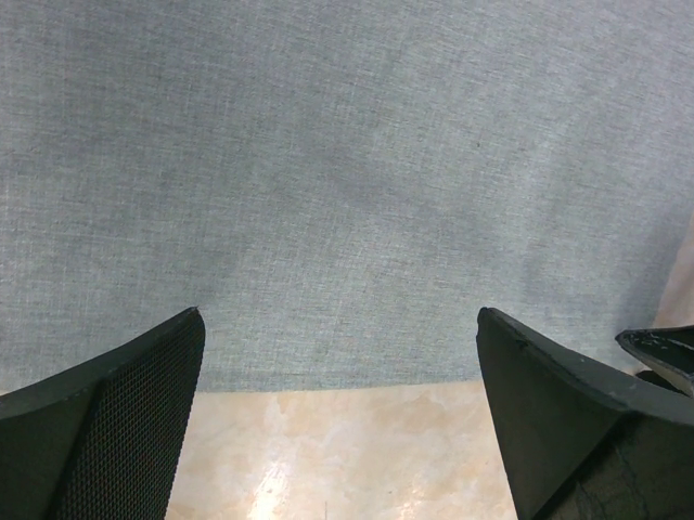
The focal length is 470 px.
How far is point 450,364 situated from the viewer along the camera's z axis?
1.065 ft

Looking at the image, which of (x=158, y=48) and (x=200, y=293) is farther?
(x=200, y=293)

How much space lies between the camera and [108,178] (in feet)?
0.72

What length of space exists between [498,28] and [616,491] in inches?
10.19

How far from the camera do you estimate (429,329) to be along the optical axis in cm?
30.9

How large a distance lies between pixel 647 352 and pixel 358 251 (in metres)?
0.24

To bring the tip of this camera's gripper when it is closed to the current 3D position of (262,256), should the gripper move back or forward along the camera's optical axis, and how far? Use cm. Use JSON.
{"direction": "forward", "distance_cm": 10.6}

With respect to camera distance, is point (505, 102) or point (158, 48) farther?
point (505, 102)

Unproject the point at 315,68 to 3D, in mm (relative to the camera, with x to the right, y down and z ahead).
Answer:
(-16, -97, 237)

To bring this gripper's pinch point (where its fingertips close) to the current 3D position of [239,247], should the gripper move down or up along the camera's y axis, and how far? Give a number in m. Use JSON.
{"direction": "up", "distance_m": 0.026}

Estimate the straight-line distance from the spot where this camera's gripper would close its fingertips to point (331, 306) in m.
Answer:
0.13

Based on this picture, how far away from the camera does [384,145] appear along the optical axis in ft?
0.86

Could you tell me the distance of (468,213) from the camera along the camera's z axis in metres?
0.29

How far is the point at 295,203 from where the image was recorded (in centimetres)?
25.3

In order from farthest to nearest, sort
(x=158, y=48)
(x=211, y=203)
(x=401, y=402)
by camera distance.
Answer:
1. (x=401, y=402)
2. (x=211, y=203)
3. (x=158, y=48)

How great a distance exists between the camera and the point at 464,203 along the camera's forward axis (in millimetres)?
291

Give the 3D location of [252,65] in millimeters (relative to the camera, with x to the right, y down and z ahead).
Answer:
(-46, -95, 227)

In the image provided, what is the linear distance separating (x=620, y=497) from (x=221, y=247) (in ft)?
0.69

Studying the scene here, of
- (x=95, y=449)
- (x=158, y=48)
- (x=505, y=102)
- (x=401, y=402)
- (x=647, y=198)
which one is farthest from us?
(x=647, y=198)

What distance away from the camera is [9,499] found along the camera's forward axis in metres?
0.06

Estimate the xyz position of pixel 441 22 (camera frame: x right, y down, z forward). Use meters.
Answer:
(0.051, -0.129, 0.253)

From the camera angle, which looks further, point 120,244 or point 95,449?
point 120,244

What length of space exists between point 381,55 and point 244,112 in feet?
0.26

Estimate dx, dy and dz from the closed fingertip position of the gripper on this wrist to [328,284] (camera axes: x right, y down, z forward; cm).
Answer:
(-0.9, -0.5, 12.5)

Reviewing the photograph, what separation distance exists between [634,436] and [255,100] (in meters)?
0.21

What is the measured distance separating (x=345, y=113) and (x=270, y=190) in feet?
0.19

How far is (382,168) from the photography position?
265 millimetres
